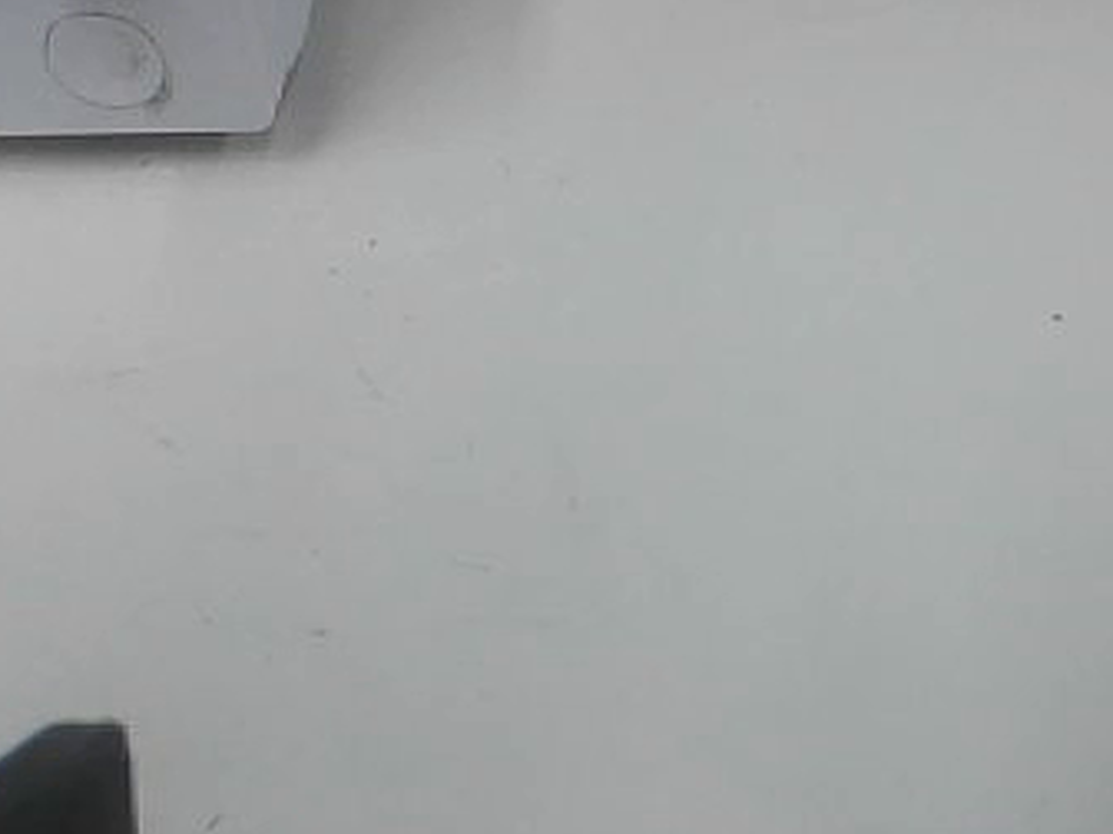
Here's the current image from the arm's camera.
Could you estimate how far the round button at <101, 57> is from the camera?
around 50.1 centimetres
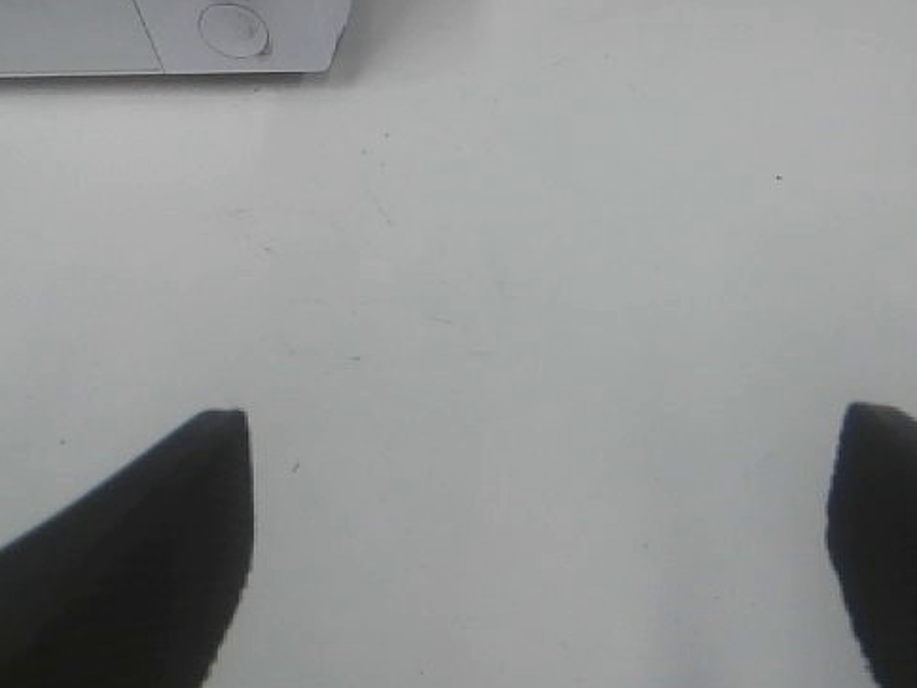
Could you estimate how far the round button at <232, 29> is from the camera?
around 50.1 centimetres
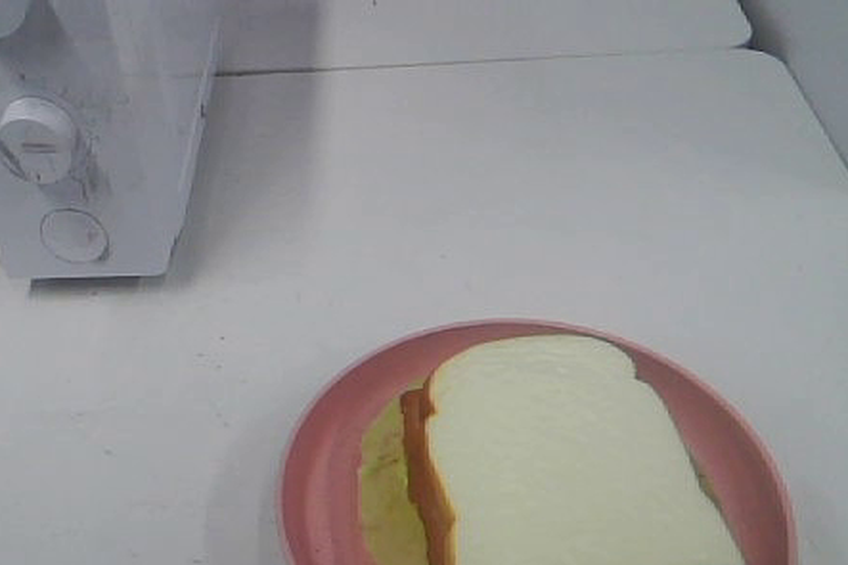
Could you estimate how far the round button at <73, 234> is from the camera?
around 51.0 centimetres
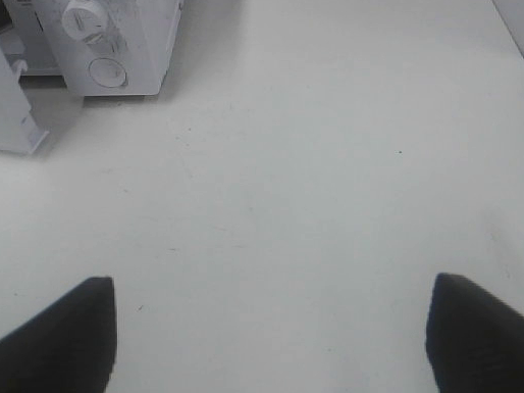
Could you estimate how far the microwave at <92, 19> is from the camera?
around 44.0 centimetres
